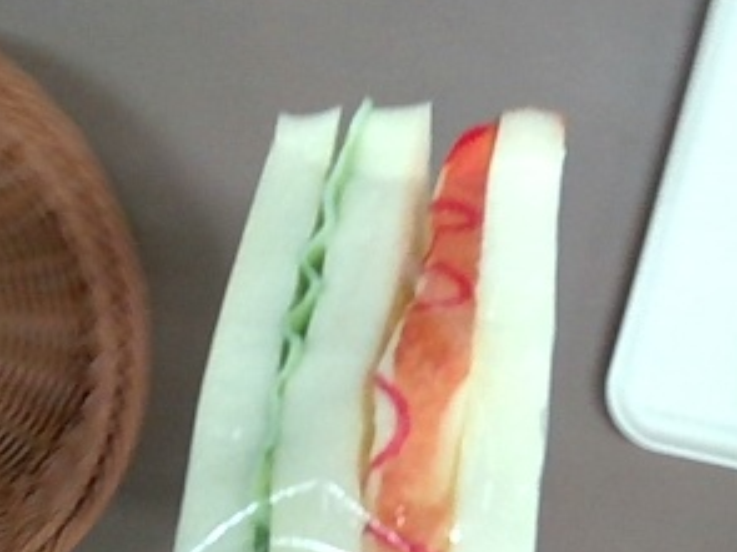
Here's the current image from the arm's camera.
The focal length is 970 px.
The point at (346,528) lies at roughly 120 mm from the camera.
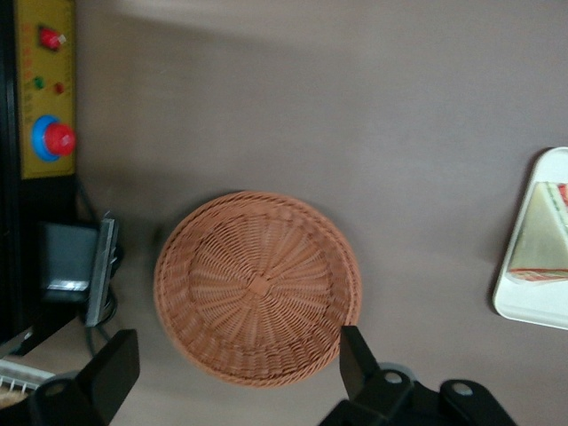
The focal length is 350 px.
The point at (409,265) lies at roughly 527 mm from the camera.
